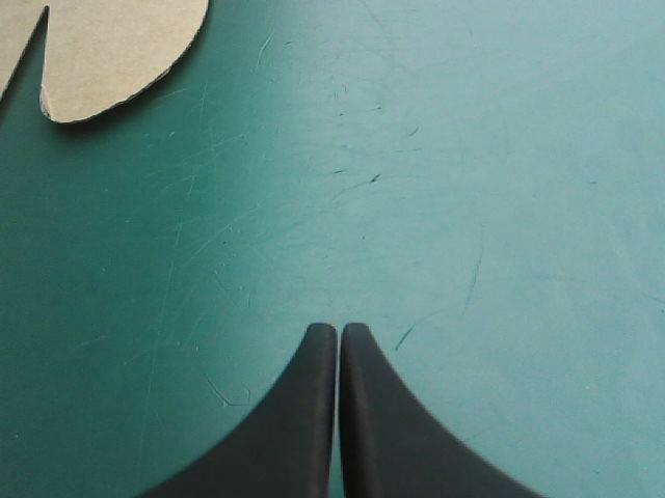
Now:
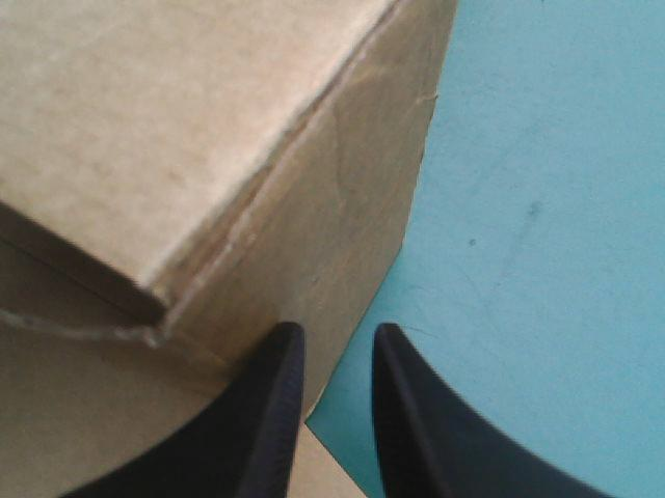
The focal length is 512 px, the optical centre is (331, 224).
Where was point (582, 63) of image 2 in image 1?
out of view
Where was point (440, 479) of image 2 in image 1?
on the gripper
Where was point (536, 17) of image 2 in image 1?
out of view
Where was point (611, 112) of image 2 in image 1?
out of view
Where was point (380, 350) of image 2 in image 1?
on the gripper
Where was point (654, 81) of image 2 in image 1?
out of view
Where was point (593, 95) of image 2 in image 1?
out of view
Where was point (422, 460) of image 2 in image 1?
on the gripper
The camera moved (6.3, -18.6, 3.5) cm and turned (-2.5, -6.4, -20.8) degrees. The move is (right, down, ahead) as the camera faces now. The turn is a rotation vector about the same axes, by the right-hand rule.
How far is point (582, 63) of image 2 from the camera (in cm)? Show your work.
Match in image 1: out of view, so can't triangulate
Depth ≈ 30.2 cm
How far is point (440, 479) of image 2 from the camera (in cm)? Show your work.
Match in image 1: it moves with the camera, so can't triangulate
Depth ≈ 6.2 cm
